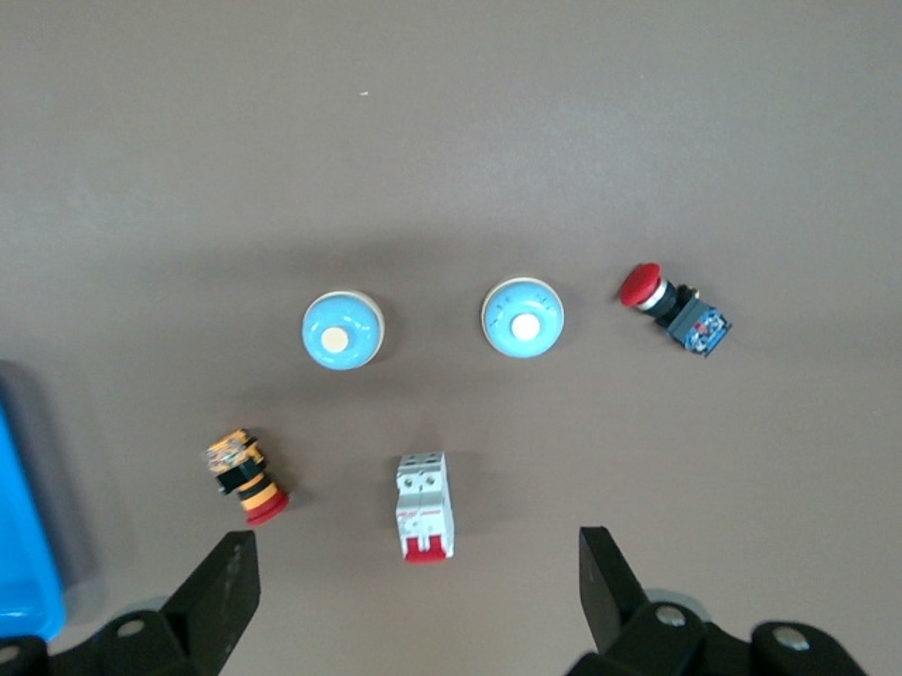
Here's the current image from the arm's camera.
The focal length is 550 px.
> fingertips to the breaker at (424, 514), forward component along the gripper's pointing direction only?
9.4 inches
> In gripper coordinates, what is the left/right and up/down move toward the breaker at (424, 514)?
left by 0.4 inches, down by 4.0 inches
